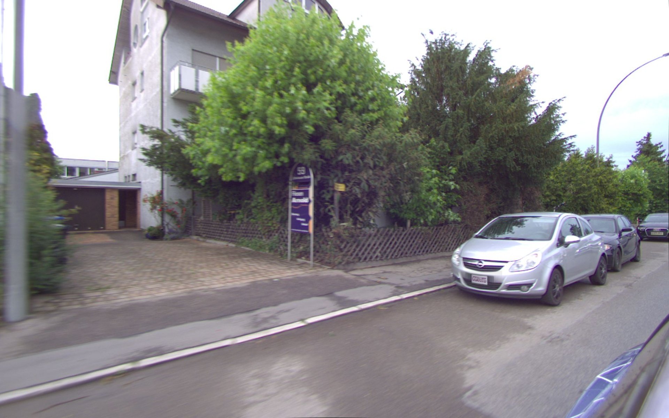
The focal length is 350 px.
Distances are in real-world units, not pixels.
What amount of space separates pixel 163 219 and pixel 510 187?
14.4 m

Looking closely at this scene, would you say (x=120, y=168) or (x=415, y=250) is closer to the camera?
(x=415, y=250)

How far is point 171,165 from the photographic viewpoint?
1266 cm

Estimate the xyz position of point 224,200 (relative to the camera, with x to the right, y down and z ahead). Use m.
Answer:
(-3.65, -0.14, 12.01)

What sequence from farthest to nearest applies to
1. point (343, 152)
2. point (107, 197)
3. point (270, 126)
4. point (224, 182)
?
point (107, 197), point (224, 182), point (343, 152), point (270, 126)

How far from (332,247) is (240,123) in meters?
3.45

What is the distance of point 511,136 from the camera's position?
11.2 metres

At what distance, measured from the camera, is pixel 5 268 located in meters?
4.40

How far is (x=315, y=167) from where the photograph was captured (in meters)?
7.96

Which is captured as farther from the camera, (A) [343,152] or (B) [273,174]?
(B) [273,174]

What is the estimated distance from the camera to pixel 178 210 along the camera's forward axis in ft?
50.3

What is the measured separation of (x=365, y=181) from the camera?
778cm

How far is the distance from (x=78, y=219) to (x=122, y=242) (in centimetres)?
636

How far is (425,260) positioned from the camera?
357 inches

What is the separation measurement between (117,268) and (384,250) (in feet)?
20.7

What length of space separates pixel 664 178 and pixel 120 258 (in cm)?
5034

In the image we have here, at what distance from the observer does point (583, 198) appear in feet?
67.0

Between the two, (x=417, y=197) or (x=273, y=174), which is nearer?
(x=273, y=174)

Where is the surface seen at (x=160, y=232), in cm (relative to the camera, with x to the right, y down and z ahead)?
(-732, 114, 1494)

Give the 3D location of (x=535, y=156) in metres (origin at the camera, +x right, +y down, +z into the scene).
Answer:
(6.65, -1.50, 11.23)

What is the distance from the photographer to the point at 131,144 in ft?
66.9

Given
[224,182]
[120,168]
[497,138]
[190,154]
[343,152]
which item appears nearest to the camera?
[343,152]

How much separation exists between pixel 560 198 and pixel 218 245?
21146 millimetres
